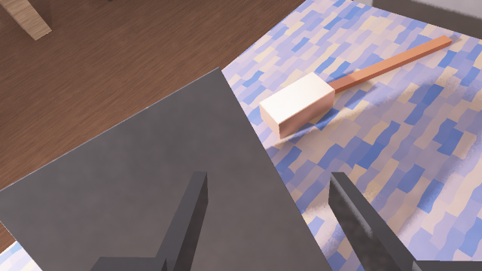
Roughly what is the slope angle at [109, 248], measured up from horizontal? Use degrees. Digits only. 47
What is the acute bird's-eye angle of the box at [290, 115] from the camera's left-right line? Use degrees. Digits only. 31
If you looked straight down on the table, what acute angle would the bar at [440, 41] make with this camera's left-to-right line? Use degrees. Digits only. 21
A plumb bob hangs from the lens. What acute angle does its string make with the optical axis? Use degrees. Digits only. 36
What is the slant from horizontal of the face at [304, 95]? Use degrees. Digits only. 0
